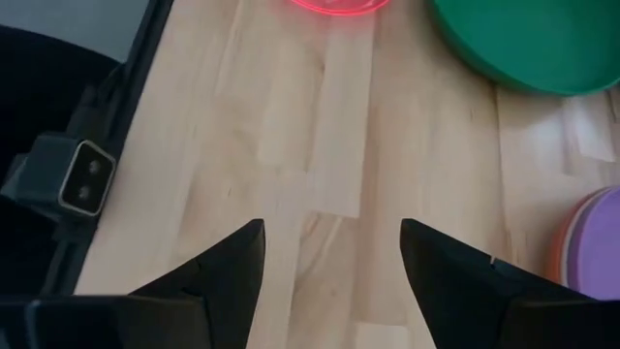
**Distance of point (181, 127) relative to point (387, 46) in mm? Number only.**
219

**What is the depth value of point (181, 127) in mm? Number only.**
258

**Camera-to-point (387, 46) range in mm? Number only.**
321

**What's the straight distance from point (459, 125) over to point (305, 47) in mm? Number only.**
170

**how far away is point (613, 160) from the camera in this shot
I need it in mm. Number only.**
329

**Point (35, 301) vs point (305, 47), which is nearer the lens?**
point (35, 301)

